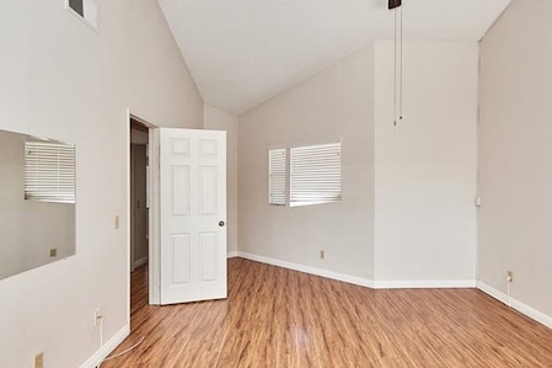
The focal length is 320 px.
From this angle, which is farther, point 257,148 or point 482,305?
point 257,148

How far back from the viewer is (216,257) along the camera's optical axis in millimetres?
3940

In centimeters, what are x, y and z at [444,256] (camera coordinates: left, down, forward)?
(-230, 99, 424)

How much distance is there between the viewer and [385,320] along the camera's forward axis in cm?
322

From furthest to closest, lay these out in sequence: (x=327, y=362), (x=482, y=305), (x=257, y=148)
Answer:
(x=257, y=148)
(x=482, y=305)
(x=327, y=362)

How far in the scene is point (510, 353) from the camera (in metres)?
2.55

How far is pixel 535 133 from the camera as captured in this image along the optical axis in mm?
3282

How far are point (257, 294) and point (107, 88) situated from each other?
2867mm

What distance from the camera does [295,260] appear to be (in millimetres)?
5319

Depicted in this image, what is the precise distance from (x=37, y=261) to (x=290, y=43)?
11.8 feet

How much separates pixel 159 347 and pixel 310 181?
3191 millimetres

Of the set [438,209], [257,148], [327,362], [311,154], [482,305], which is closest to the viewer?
[327,362]

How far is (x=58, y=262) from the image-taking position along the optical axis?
2.10 metres

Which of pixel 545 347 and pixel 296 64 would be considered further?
pixel 296 64

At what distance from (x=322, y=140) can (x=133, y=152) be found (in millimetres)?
3210

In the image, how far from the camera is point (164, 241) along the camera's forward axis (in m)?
3.75

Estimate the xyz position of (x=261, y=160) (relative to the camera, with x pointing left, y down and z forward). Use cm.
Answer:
(27, -43, 601)

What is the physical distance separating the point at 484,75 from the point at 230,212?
4.73 metres

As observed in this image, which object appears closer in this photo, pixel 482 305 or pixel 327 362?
pixel 327 362

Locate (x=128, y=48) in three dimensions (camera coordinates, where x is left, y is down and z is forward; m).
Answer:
(1.35, -1.24, 3.01)

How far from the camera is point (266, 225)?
19.2ft

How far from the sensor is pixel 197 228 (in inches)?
153

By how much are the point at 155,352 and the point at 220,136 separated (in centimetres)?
242
